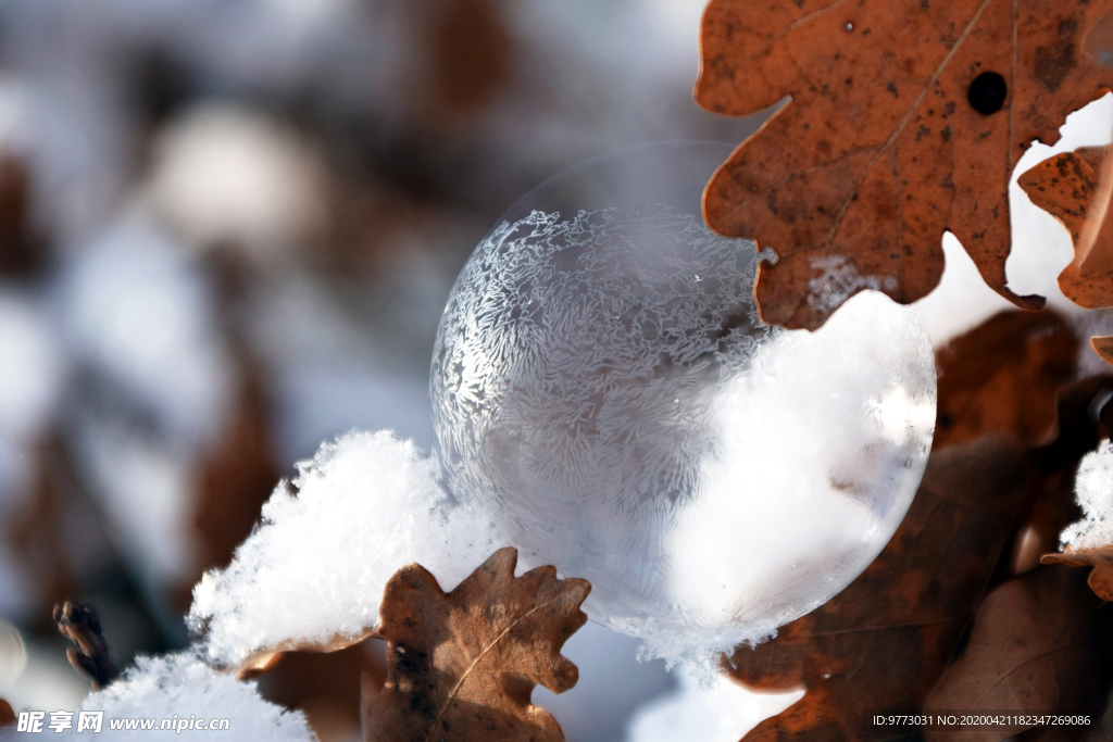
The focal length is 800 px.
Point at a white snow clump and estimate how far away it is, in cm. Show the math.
Pixel: (337, 549)
Endpoints: (197, 633), (439, 489)
Span in pixels = sqrt((439 - 197)^2 + (633 - 489)^2) = 282 px
Actual span ≈ 2.3 cm
Distance = focal length * actual span / span in pixels = 800 * 2.3 / 282 = 6.5 cm
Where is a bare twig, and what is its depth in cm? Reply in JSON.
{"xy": [86, 643], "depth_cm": 6.6}
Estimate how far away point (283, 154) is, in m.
0.087
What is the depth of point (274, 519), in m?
0.068
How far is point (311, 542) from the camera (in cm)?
6.5
